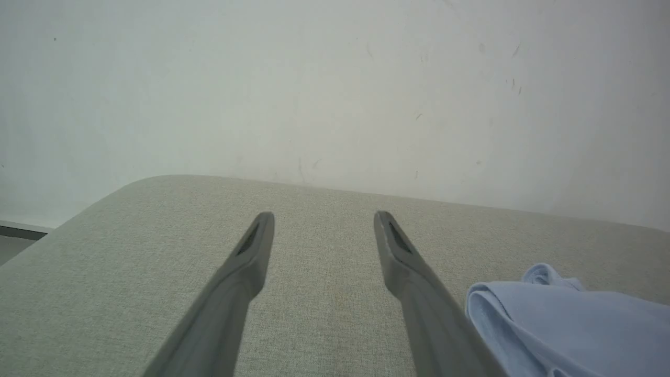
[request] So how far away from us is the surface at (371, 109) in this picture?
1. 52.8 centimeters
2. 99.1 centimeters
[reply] 1
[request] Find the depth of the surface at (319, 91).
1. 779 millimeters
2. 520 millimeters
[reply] 2
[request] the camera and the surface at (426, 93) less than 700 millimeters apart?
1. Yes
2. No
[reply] 1
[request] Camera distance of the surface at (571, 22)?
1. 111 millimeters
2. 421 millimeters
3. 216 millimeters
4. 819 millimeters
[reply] 2
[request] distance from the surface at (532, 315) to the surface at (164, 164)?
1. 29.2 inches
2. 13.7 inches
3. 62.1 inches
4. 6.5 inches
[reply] 1
